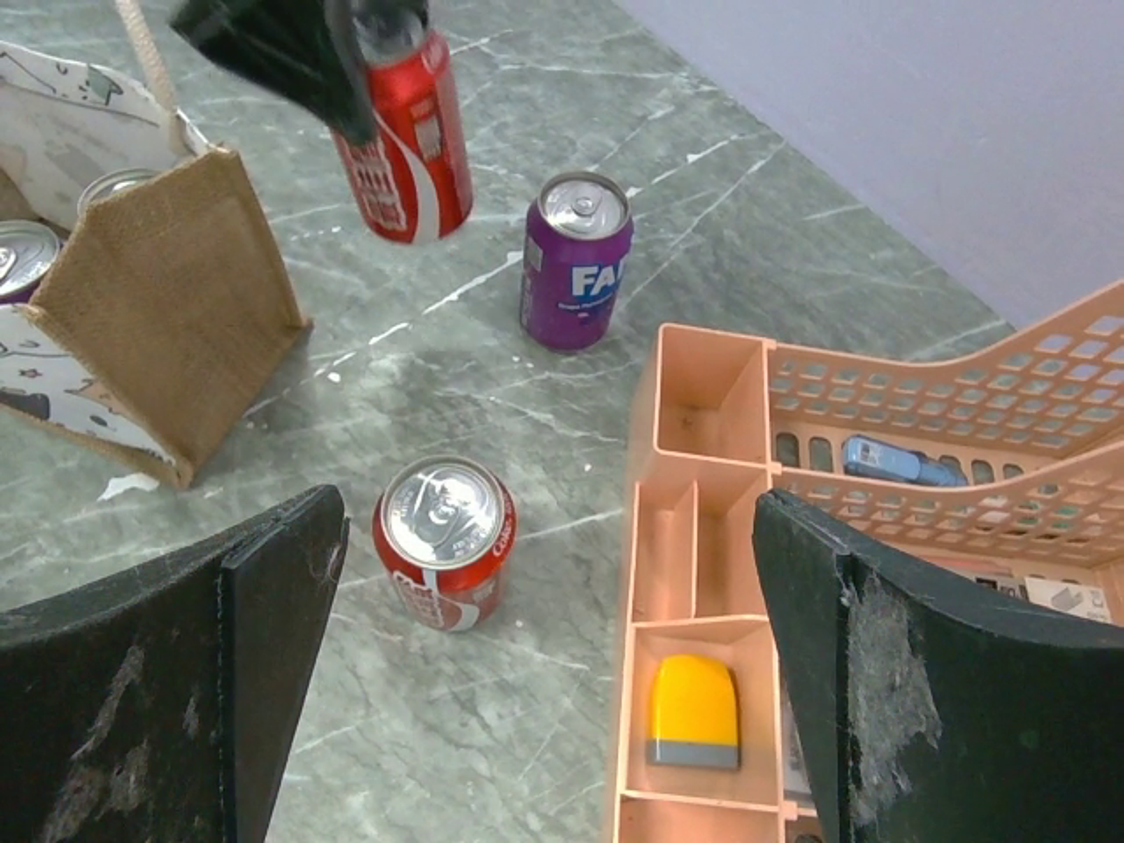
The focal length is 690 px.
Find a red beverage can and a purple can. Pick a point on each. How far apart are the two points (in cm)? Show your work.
Red beverage can: pixel (443, 531), depth ~ 30.1 cm
Purple can: pixel (580, 220), depth ~ 39.7 cm
Gap in the image plane ~ 17.3 cm
Depth gap = 39.7 - 30.1 = 9.6 cm
Total distance = sqrt(gap in the image plane**2 + depth gap**2) = sqrt(17.3**2 + 9.6**2) = 19.8 cm
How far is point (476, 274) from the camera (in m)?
0.511
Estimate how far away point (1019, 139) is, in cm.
47.7
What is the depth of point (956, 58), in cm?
47.9
